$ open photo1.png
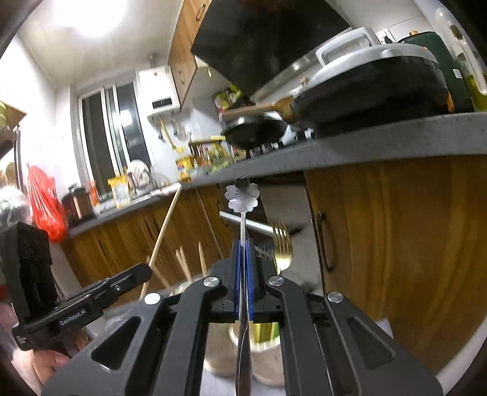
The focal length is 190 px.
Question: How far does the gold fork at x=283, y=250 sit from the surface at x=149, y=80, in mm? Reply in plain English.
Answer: Approximately 1992mm.

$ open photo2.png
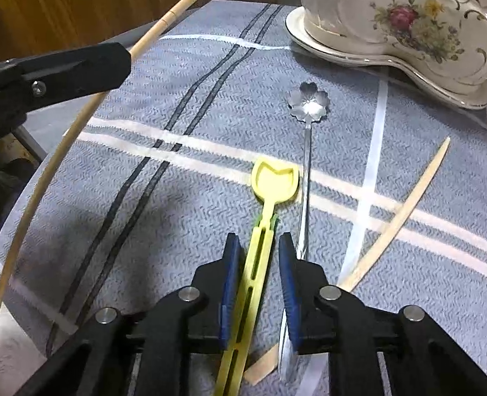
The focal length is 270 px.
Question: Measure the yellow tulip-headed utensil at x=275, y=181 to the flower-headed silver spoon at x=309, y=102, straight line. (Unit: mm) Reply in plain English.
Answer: Around 63mm, point to point.

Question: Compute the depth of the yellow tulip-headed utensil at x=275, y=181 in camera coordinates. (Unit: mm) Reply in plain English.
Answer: Estimated at 143mm.

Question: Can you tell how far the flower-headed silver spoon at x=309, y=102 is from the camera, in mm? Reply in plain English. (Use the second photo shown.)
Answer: The depth is 165mm.

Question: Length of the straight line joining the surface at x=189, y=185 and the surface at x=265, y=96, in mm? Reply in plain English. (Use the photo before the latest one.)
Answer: Just about 790mm.

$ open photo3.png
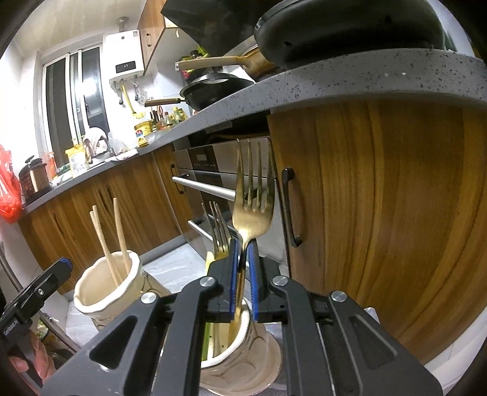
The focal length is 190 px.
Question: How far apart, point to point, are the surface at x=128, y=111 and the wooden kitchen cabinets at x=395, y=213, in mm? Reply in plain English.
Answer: My estimate is 1887mm.

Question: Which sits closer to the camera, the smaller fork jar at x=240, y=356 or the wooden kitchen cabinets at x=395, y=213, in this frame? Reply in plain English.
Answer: That's the smaller fork jar.

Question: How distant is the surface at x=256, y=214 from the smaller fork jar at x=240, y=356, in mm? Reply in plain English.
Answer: ~105mm

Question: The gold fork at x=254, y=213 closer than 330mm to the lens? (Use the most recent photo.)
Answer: yes

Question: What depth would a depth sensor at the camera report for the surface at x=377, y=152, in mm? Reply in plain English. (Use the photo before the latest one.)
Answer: Approximately 150mm.

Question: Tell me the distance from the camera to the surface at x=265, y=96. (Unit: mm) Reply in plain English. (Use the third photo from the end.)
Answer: Looks like 1101mm.

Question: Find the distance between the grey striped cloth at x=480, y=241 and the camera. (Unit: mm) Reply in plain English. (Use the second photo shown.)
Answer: 116mm or so.

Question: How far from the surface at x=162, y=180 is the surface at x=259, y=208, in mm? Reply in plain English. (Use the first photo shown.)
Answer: Straight line: 1315mm.

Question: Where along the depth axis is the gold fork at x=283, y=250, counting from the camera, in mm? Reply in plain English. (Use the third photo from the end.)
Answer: Approximately 223mm.

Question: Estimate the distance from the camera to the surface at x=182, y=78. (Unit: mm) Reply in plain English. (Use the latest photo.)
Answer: Estimated at 1363mm.

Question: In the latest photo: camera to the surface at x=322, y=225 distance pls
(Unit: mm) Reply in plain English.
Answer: About 278mm.

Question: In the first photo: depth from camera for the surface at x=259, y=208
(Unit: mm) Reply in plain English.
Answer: Roughly 584mm from the viewpoint.

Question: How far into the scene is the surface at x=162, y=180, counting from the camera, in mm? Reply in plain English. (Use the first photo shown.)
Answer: About 1620mm.

